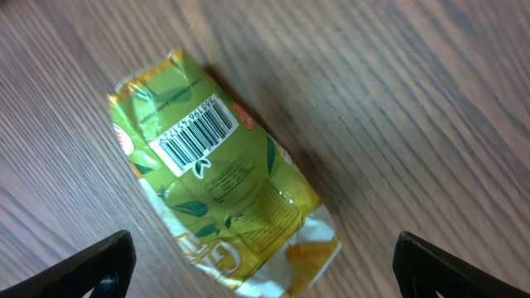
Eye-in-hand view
Q: remaining gripper advance to the green packet at pixel (234,199)?
A) 0.032 metres
B) 0.058 metres
A: A
Q: What left-right shift would put the TCP in line with the green packet at pixel (234,199)?
A: 0.013 metres to the left
